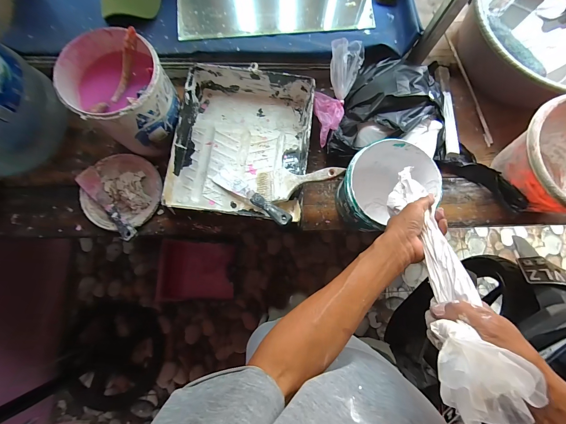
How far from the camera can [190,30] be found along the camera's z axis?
0.657 m

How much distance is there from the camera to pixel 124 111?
0.452 metres

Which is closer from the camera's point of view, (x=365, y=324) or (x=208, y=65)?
(x=208, y=65)

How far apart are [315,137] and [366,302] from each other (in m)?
0.442

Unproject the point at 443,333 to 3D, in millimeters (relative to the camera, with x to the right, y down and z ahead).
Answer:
(166, 126, 266)

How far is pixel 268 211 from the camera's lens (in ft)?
1.723

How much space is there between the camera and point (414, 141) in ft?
1.917

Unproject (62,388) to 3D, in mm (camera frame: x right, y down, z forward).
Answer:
(-984, 787, 1148)

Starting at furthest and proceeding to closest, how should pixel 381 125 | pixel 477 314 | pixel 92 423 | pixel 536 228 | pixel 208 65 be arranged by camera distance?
pixel 536 228
pixel 92 423
pixel 208 65
pixel 381 125
pixel 477 314

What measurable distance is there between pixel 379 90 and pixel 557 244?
1.548m

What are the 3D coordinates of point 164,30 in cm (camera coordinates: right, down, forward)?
(-30.5, -46.9, 66.4)

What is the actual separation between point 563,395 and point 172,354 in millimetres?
1404

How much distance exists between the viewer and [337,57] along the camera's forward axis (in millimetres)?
565

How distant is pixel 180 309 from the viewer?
1269mm

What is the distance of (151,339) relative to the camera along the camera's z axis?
127.5 cm

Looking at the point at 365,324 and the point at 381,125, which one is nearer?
the point at 381,125

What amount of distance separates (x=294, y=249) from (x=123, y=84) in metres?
1.043

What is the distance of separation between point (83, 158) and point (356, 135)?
2.190 feet

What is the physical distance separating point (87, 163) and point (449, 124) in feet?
2.895

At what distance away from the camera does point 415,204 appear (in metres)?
0.371

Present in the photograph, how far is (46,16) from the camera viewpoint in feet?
2.242

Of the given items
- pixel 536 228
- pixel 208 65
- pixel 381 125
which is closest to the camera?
pixel 381 125
